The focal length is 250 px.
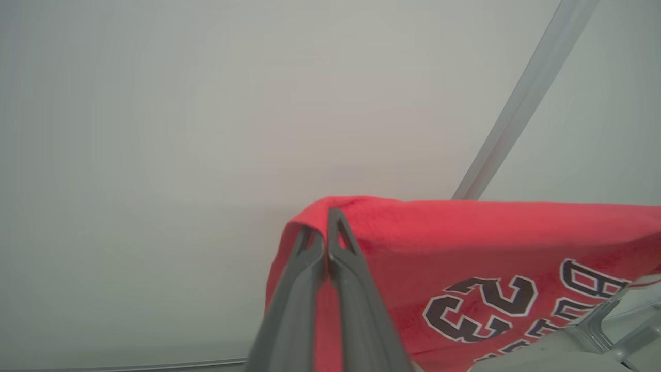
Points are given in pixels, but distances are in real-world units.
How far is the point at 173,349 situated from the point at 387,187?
47.7cm

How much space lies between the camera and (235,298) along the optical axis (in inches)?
16.63

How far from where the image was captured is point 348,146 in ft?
1.074

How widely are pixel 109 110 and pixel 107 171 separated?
0.069 m

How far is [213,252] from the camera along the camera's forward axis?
36.1 centimetres

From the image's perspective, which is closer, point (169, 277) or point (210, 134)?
point (210, 134)

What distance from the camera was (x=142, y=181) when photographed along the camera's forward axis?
0.282 meters

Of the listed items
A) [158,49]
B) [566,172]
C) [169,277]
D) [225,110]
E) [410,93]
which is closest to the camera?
[158,49]

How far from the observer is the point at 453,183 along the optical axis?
16.36 inches

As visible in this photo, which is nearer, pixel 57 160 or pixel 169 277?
pixel 57 160

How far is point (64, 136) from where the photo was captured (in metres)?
0.238

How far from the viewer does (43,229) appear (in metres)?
0.280

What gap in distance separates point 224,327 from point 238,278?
5.17 inches

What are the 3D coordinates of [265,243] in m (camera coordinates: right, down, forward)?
(-0.094, 0.090, 0.376)

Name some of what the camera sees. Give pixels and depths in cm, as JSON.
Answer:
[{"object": "pale wall", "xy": [154, 129], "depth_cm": 25.8}, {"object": "grey rail", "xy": [521, 97], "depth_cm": 36.9}]

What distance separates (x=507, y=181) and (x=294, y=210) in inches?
15.17

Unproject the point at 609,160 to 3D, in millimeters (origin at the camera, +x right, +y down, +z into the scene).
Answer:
(579, -45, 501)

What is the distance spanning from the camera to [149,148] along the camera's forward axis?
0.266m
